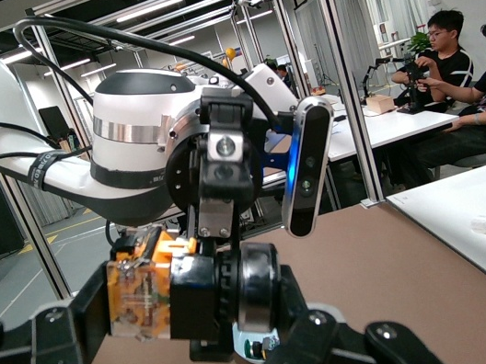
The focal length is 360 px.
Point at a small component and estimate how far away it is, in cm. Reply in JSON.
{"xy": [138, 269], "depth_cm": 13.0}
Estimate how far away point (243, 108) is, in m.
0.20
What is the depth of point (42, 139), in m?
0.42
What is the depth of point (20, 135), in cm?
40.5
